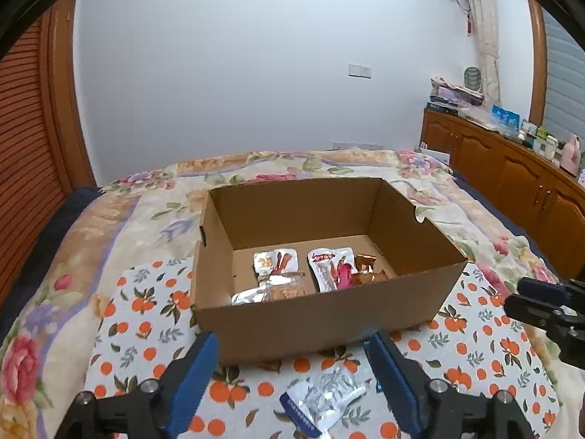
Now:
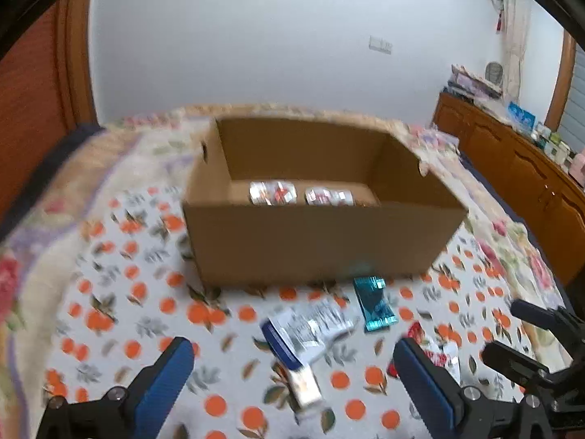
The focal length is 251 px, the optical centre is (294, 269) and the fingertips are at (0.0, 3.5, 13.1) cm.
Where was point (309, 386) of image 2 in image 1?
out of view
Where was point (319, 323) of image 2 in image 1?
[333, 392]
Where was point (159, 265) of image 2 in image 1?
[174, 344]
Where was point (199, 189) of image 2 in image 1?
[203, 283]
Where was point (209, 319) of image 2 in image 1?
[230, 397]
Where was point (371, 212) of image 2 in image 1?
[373, 288]
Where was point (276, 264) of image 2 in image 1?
[287, 343]
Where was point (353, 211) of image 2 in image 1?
[356, 291]
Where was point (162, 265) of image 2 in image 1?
[177, 344]
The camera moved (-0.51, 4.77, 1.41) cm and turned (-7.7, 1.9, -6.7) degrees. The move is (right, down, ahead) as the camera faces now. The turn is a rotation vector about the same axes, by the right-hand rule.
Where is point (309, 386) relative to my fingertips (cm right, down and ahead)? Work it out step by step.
Same point in image 1: out of view, so can't triangulate
Depth ≈ 20.9 cm
Right of the camera ≈ 1.3 cm
Down from the camera ≈ 10.6 cm
Offset = (right, down, depth) - fingertips = (1.3, 10.6, 20.9) - (0.0, 3.5, 13.1) = (1.3, 7.1, 7.8) cm
Between the fingers? no
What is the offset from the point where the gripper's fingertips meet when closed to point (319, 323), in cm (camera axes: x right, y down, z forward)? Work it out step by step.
Same point in image 1: (333, 392)
Lens distortion: too large to triangulate
Depth ≈ 25.1 cm
Right of the camera = (x - centre x) · depth / focal length = (319 - 294) · 25.1 / 251 = 2.5 cm
Down from the camera = (y - centre y) · depth / focal length = (323 - 269) · 25.1 / 251 = 5.4 cm
Offset = (right, down, depth) - fingertips = (2.5, 5.4, 25.1) - (0.0, 3.5, 13.1) = (2.5, 1.9, 12.0) cm
Between the fingers? no
